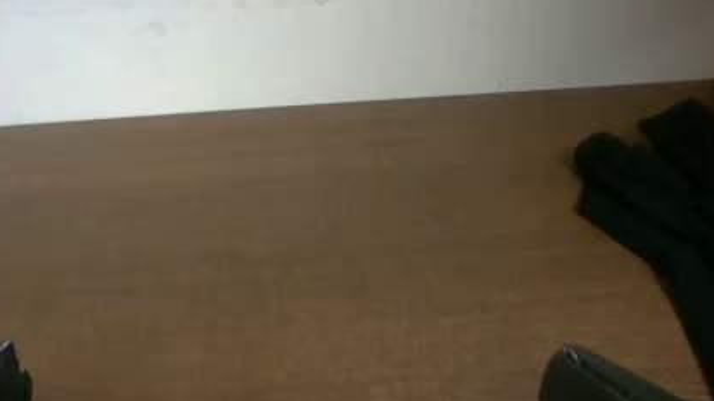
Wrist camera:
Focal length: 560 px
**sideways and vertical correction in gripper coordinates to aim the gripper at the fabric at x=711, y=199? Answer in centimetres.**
You'd move 31cm right and 12cm down.

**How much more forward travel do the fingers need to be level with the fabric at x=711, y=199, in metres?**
About 0.29m, forward only.

